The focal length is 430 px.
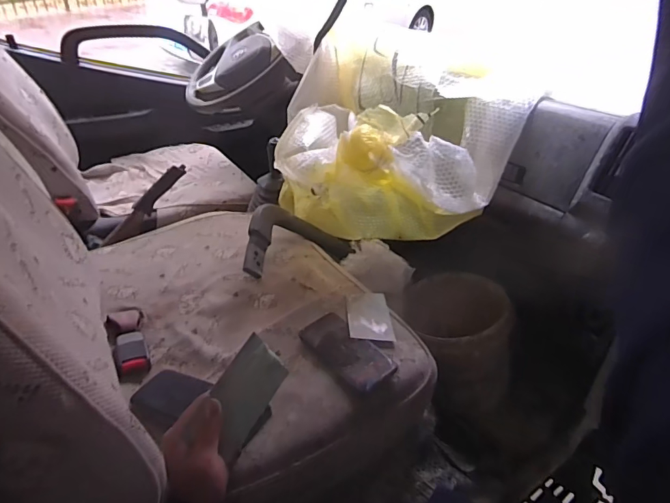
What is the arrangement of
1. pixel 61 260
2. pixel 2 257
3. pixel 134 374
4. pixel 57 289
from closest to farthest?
pixel 2 257 → pixel 57 289 → pixel 61 260 → pixel 134 374

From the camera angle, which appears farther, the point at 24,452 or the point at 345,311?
the point at 345,311

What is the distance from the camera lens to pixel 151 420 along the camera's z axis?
0.64 metres

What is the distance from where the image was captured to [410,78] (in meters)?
0.98

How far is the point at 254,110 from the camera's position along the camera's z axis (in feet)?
5.45

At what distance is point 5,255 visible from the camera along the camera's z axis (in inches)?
17.73

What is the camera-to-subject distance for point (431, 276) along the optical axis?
3.732 ft

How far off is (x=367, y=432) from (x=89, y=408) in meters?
0.38

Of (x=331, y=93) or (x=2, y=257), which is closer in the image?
(x=2, y=257)

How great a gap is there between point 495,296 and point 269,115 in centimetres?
110.6

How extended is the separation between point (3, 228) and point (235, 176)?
0.88 metres

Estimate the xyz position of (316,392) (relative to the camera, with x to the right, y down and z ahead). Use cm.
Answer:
(-2.6, 20.3, 62.2)

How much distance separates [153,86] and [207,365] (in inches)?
46.25

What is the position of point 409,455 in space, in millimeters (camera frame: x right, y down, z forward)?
(131, 356, 750)

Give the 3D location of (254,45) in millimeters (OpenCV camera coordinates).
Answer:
(-236, -607, 1274)

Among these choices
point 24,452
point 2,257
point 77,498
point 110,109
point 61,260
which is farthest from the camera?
point 110,109

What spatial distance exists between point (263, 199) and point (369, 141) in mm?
453

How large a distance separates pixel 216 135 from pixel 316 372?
1.26 metres

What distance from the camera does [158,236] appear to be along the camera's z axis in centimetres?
101.2

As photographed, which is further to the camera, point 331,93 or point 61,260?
point 331,93

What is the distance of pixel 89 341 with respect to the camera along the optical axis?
53.0 cm

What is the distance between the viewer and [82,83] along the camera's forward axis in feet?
4.58

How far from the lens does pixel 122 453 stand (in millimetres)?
381
